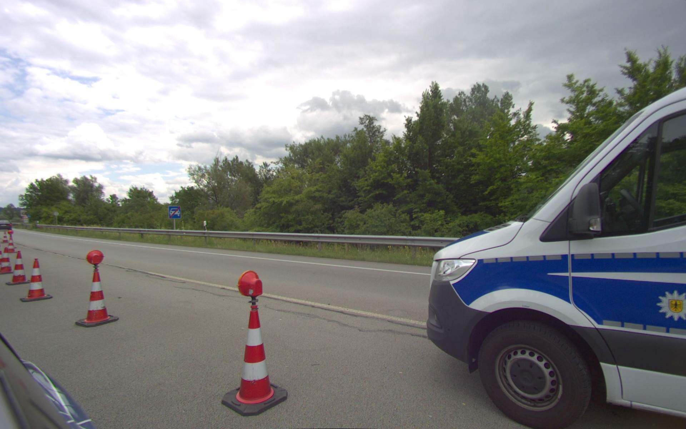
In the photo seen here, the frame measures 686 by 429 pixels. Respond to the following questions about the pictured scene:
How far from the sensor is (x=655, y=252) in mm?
2047

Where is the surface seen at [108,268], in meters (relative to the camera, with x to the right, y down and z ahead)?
(-6.96, 1.64, 10.84)

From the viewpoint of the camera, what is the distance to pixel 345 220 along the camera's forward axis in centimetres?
1976

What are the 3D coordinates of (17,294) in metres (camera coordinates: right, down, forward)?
(-6.12, 1.52, 6.82)

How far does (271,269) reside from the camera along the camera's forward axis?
10052 millimetres

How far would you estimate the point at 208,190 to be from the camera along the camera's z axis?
167 ft

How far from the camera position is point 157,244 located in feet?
67.7

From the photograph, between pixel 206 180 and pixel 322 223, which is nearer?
pixel 322 223

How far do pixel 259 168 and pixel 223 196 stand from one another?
28.5 metres

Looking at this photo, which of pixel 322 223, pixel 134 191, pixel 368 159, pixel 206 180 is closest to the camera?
pixel 368 159

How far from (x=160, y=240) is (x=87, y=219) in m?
50.0

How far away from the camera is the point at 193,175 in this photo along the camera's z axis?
50675 millimetres

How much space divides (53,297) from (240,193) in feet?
149

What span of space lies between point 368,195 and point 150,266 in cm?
1112

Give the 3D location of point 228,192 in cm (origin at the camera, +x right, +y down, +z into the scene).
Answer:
(-1536, -283, 5008)

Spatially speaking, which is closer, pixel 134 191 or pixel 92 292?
pixel 92 292

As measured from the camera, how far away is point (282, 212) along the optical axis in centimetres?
2331

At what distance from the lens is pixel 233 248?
16193mm

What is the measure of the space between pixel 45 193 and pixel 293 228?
76.4 metres

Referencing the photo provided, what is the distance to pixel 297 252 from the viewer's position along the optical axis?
46.0 feet

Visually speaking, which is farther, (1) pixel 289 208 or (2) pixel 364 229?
(1) pixel 289 208

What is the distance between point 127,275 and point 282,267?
4108 millimetres

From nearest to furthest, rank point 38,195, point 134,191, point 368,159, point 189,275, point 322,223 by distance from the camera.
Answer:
1. point 189,275
2. point 368,159
3. point 322,223
4. point 134,191
5. point 38,195
